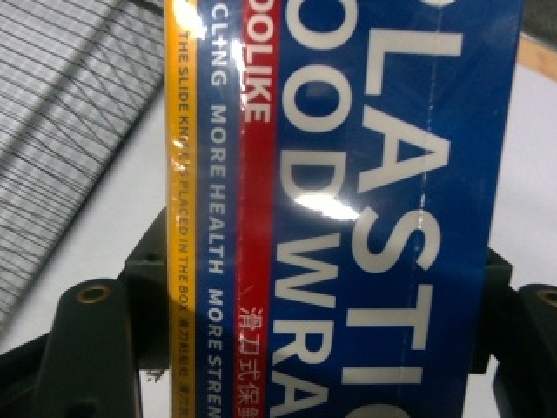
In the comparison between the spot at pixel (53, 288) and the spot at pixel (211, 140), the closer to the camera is the spot at pixel (211, 140).
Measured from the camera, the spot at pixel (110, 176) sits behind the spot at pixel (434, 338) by 22.8 centimeters.
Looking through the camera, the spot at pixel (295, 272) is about 6.1 centimeters away.
